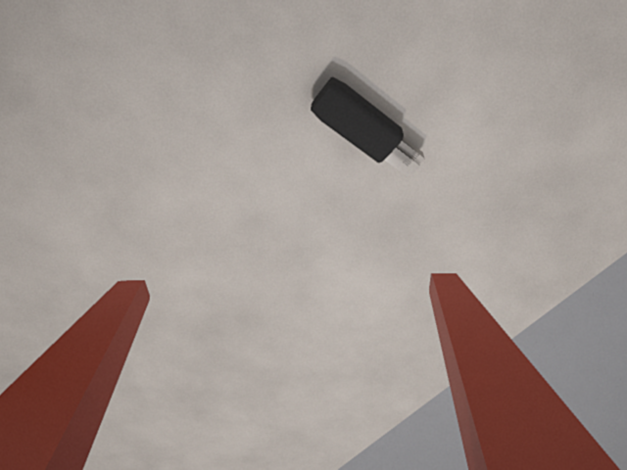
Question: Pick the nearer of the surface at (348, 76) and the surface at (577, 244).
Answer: surface at (348, 76)

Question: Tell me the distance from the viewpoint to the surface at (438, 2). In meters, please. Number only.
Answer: 0.183

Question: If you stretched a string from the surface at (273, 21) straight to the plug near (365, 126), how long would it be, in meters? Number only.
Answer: 0.055

